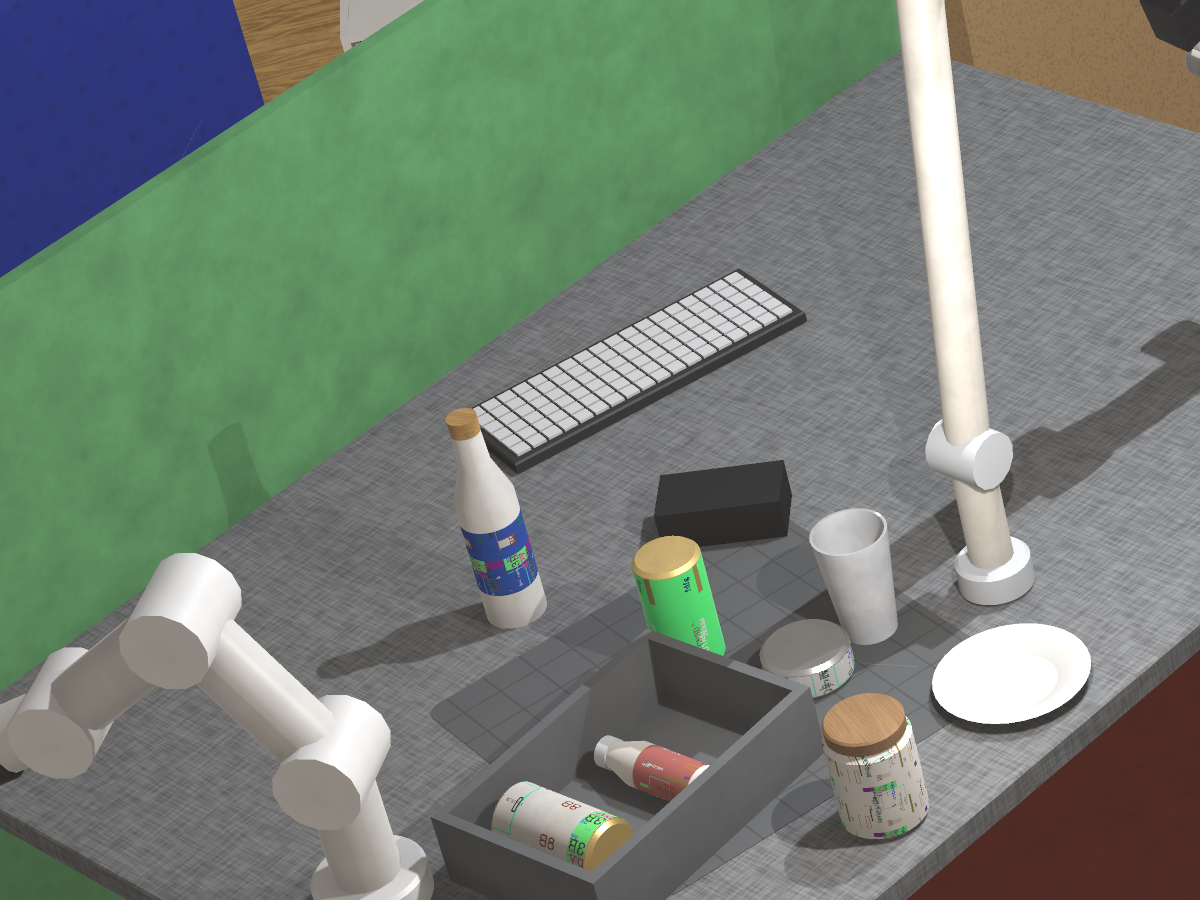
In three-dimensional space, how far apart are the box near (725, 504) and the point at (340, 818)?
0.61 meters
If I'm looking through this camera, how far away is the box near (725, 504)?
4.37 meters
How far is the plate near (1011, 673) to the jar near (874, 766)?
0.25 meters
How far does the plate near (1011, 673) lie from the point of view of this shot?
4.11 meters
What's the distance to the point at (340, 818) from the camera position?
3.94 meters
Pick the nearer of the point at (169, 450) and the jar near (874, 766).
the jar near (874, 766)
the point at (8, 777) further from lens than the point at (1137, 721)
no
